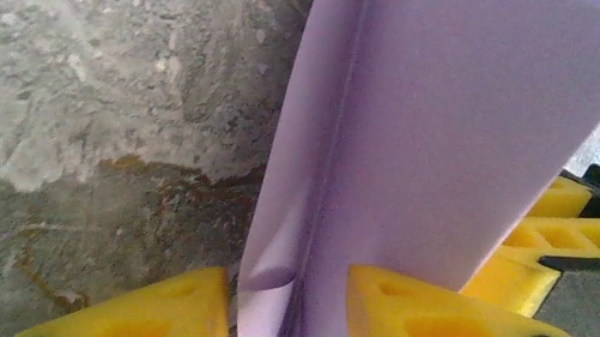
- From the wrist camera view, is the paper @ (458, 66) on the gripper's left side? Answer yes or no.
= No.
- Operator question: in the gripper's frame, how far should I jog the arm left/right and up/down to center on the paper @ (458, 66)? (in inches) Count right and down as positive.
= [1.1, -1.8]
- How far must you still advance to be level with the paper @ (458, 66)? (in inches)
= 0.3
